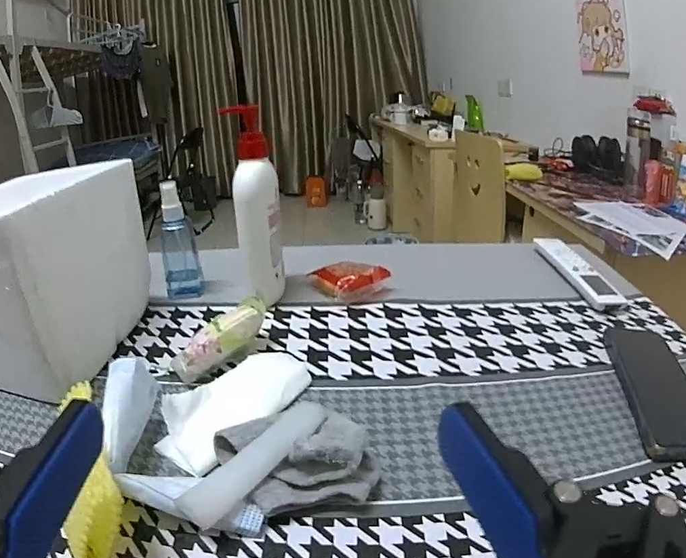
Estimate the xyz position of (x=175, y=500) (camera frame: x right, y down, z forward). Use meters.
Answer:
(-0.080, 0.112, 0.175)

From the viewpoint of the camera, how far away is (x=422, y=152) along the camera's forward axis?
1928 mm

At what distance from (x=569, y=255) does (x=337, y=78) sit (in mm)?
3512

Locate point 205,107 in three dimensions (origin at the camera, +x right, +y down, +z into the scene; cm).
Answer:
(-123.5, -161.7, 349.3)

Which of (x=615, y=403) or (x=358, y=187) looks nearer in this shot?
(x=615, y=403)

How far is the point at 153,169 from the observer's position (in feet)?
10.989

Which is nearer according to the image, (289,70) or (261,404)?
(261,404)

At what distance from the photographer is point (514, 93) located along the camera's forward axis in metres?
1.925

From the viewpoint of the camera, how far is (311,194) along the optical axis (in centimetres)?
345.6

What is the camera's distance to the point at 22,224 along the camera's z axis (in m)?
0.212

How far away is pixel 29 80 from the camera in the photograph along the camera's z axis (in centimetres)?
230.4

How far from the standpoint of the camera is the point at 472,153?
3.835ft

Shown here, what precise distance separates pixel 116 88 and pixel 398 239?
3.214m

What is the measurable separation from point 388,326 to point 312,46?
12.066ft

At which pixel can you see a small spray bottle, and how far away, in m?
[179,247], 0.419 m

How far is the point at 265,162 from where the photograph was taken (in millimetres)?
377

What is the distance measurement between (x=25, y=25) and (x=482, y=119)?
3.780 m

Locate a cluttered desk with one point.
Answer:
[628,224]
